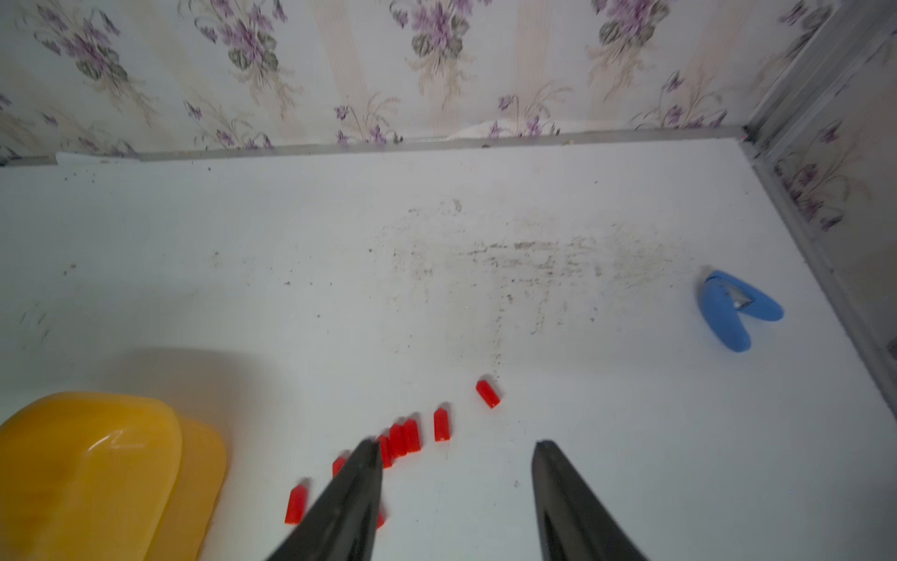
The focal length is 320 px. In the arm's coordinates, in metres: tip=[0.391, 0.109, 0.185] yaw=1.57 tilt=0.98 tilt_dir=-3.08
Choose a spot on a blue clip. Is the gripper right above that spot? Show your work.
Blue clip: pixel (730, 297)
Spot straight below the gripper: (470, 466)
Offset right in the picture ≈ 0.238 m
Offset up in the picture ≈ 0.125 m
Picture right, in the arm's axes = (cos(yaw), sin(yaw)) = (cos(1.57), sin(1.57)) = (0.001, 1.000)
Picture up, in the arm's axes = (-sin(yaw), cos(yaw)) = (-1.000, 0.001)
Move = offset right · picture right + offset up · picture up = 0.238 · (0.001, 1.000) + 0.125 · (-1.000, 0.001) = (-0.125, 0.238) m
Target = tip + move = (0.391, 0.109) + (-0.125, 0.238) = (0.266, 0.347) m
Distance to move = √((-0.125)² + 0.238²) = 0.269 m
Lined up (within 0.02 m)? 0.269 ≥ 0.02, so no
